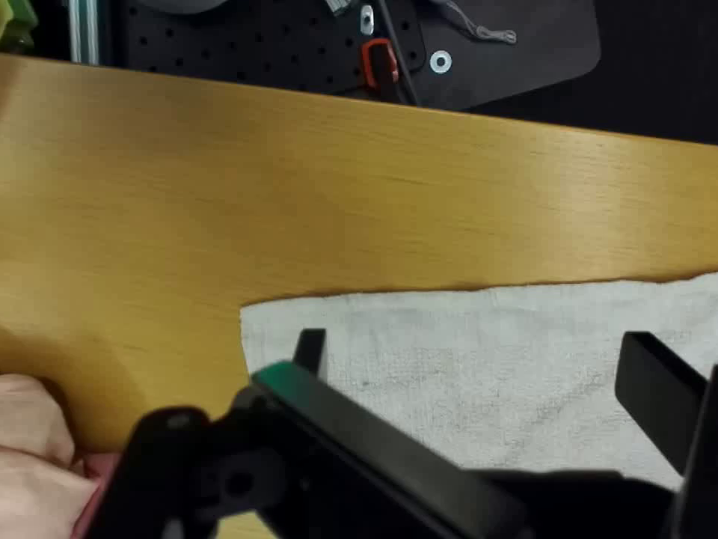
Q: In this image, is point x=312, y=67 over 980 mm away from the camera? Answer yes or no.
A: no
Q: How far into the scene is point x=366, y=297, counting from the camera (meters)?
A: around 0.401 m
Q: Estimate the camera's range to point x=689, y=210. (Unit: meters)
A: around 0.367 m
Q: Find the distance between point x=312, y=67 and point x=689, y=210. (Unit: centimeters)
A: around 34.5 cm
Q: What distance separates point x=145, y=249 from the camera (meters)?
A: around 0.406 m
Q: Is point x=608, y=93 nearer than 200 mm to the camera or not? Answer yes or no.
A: no
